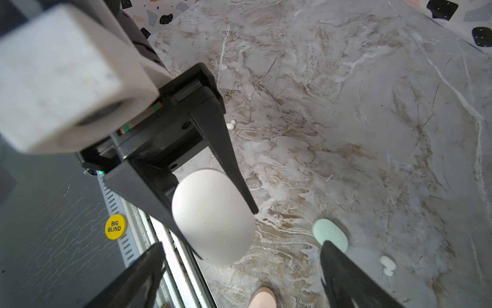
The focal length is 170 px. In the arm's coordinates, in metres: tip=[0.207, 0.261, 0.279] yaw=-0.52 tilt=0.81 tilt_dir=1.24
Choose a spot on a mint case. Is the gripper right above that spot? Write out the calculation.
Mint case: pixel (330, 235)
Where the gripper would land: (245, 246)
Gap right in the image ≈ 0.110 m
Gap up in the image ≈ -0.014 m (as if seen from straight overhead; perspective puts the point's pixel above the landing spot)
Image right, in the arm's axes = (cos(yaw), sin(yaw)) = (cos(-0.52), sin(-0.52)) = (0.868, -0.497)
Image up, in the arm's axes = (-sin(yaw), cos(yaw)) = (0.497, 0.868)
Move = gap right · image right + gap up · image up = 0.110 · (0.868, -0.497) + (-0.014) · (0.497, 0.868) = (0.089, -0.067) m
Target = tip + move = (0.207, 0.261) + (0.089, -0.067) = (0.296, 0.194) m
Length of the move = √(0.089² + (-0.067)²) = 0.111 m
Lined up (within 0.02 m)? 0.111 ≥ 0.02, so no
